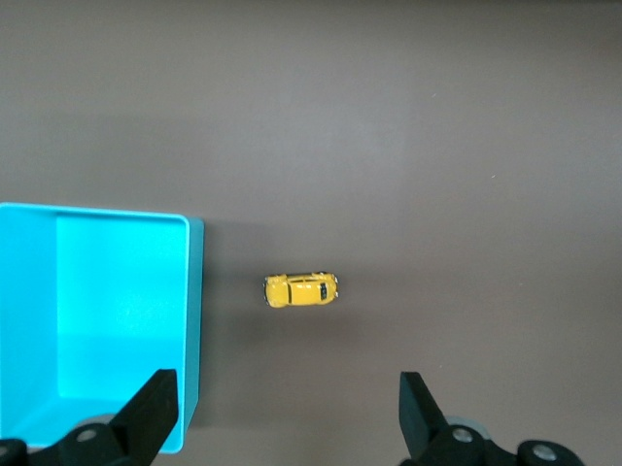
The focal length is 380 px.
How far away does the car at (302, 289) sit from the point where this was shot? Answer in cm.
53.6 cm
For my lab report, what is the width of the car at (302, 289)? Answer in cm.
4.7 cm
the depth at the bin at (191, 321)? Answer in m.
0.517 m
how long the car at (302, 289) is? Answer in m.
0.106 m
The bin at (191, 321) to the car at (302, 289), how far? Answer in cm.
15.9 cm
